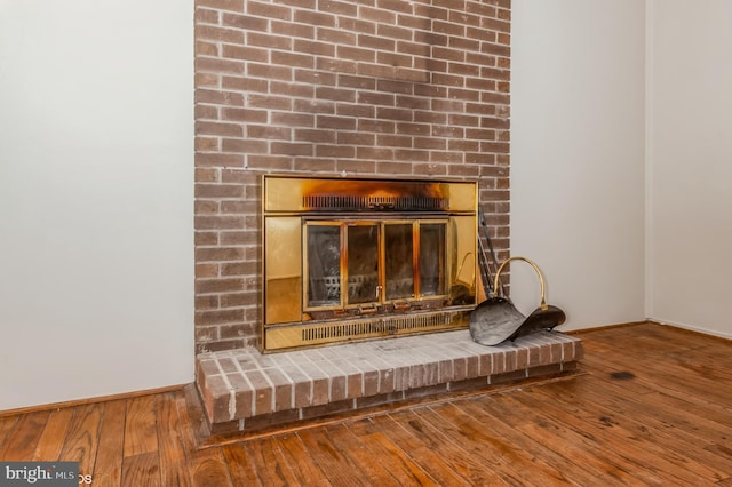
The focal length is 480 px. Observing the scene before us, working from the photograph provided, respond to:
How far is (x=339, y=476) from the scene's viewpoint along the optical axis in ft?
4.74

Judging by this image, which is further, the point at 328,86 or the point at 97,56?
the point at 328,86

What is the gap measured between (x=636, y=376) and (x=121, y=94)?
267cm

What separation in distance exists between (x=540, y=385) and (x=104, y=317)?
1926 millimetres

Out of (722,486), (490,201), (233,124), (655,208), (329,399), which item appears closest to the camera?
(722,486)

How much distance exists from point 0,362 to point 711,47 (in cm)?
412

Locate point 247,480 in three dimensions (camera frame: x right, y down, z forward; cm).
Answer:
(-35, 70, 142)

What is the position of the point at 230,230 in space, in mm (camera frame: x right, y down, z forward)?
(-609, -59, 2168)

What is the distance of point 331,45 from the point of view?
233 cm

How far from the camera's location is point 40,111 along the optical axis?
190cm

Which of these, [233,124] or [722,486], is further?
[233,124]

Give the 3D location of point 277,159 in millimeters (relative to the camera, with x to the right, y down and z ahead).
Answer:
(-412, -391, 2244)

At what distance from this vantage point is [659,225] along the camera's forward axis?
3352mm

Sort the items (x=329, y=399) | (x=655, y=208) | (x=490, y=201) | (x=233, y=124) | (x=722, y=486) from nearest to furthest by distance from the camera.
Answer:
(x=722, y=486), (x=329, y=399), (x=233, y=124), (x=490, y=201), (x=655, y=208)

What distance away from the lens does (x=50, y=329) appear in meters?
1.92

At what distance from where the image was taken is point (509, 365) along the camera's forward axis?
7.18ft

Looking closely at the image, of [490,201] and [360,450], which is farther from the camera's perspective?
[490,201]

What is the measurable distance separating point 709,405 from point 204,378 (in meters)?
2.04

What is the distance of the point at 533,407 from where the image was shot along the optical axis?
1956 millimetres

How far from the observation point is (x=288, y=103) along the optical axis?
2.26 metres

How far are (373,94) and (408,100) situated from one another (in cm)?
21

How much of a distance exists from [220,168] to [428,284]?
3.85ft

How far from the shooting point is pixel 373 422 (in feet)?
5.98
